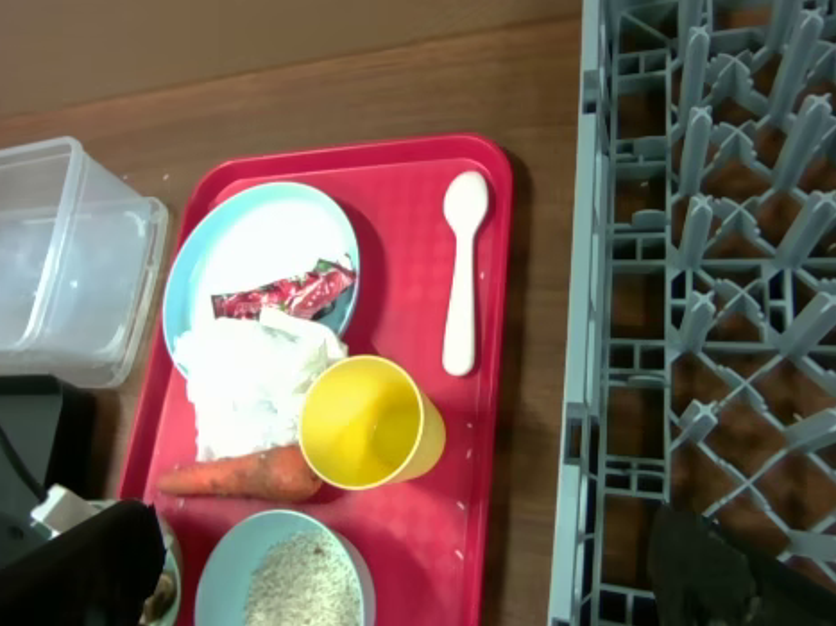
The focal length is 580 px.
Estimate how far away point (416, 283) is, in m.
0.435
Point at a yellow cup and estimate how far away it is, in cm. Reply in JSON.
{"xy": [373, 431], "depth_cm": 39.5}
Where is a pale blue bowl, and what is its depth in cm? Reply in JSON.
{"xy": [256, 203], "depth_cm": 50.5}
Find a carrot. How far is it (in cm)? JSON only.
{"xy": [272, 476], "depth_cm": 38.8}
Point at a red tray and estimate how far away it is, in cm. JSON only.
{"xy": [412, 523], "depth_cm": 38.2}
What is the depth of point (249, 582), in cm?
39.8
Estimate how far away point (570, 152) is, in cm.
42.4
